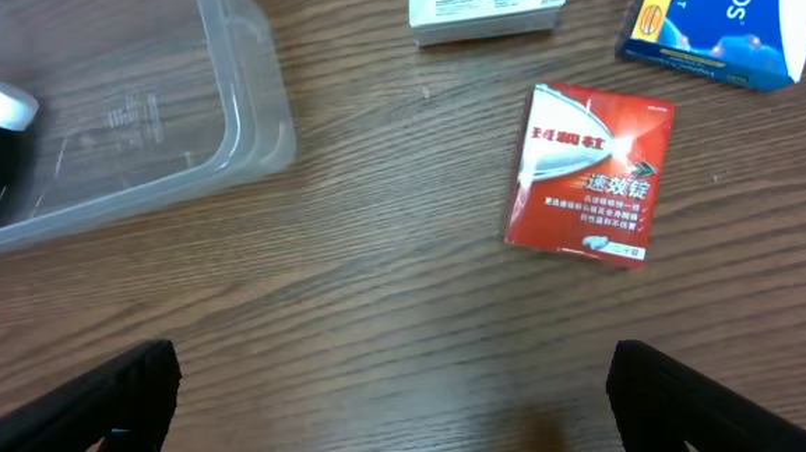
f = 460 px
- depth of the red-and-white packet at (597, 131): 9 in
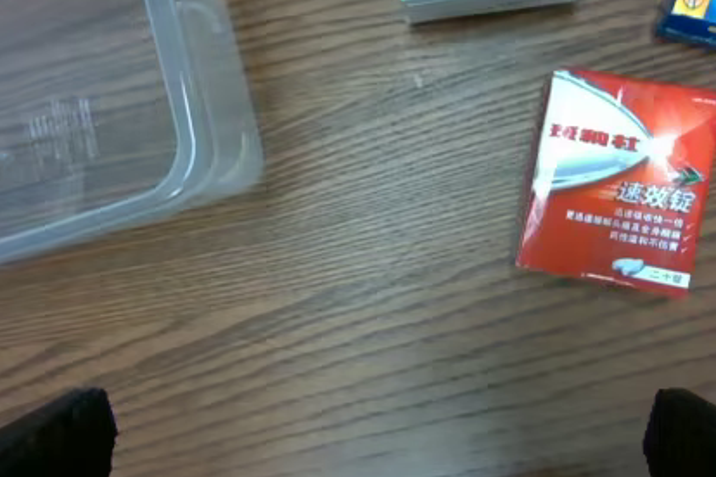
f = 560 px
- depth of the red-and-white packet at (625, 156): 9 in
